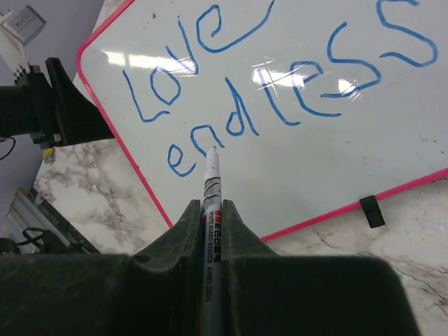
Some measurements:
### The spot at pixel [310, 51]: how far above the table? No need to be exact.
10 centimetres

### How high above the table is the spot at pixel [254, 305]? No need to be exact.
28 centimetres

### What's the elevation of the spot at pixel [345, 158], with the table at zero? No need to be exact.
6 centimetres

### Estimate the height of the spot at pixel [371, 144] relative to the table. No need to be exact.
6 centimetres

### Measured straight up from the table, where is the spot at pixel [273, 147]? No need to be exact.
7 centimetres

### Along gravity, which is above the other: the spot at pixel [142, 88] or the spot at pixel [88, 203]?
the spot at pixel [142, 88]

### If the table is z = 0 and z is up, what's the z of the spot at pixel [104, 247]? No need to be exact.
0 centimetres

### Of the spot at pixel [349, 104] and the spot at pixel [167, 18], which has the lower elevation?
the spot at pixel [349, 104]

